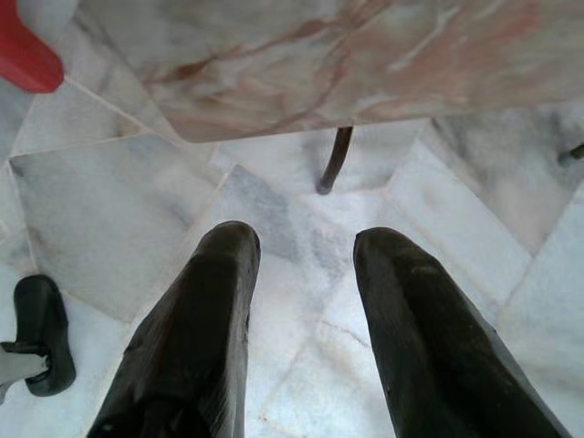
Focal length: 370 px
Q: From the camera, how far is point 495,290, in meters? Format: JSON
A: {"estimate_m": 0.700}
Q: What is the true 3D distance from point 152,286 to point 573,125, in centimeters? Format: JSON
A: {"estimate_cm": 86.0}
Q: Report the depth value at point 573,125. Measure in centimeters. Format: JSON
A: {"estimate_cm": 72.1}
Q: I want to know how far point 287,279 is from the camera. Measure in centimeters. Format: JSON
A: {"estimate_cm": 66.3}
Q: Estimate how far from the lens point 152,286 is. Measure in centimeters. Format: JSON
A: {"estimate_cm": 64.4}
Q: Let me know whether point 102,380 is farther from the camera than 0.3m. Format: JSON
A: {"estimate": true}
